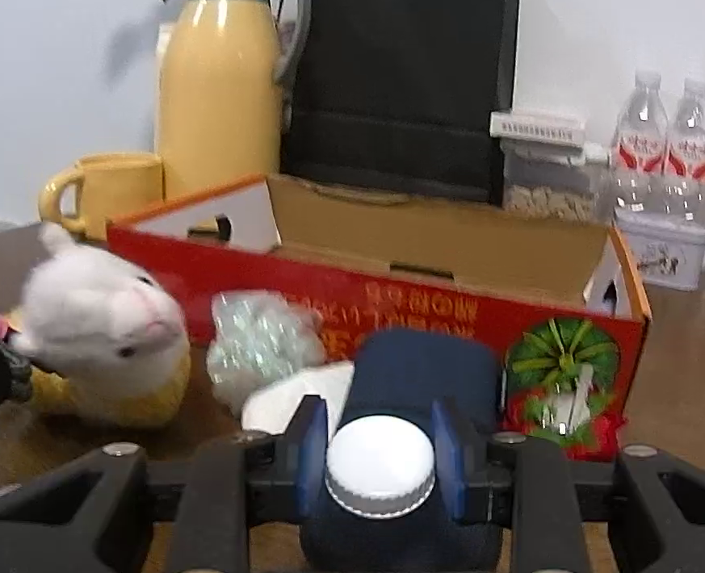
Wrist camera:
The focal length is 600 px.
**Along the optical axis, what's the offset from the spot at <388, 123> to the spot at <42, 127>?
A) 9 centimetres B) 18 centimetres C) 4 centimetres D) 39 centimetres**
D

**Say the depth of the spot at <542, 310>.
A) 120 centimetres B) 28 centimetres C) 46 centimetres D) 74 centimetres**
B

**What's farther from the viewpoint: the spot at <582, 258> or the spot at <147, 338>?
A) the spot at <147, 338> B) the spot at <582, 258>**
B

**What depth would a depth sensor at the camera report for the spot at <695, 340>?
A) 30 centimetres B) 92 centimetres C) 63 centimetres D) 44 centimetres**
D

**how far is it the spot at <147, 338> to the spot at <42, 127>
A) 107 centimetres B) 209 centimetres**
A

**does the spot at <417, 149> exceed 100 centimetres in distance from the camera
A) No B) Yes**
A

**I want to know how far the spot at <388, 123> is from the spot at <695, 340>.
A) 41 centimetres B) 188 centimetres C) 88 centimetres D) 403 centimetres**
A

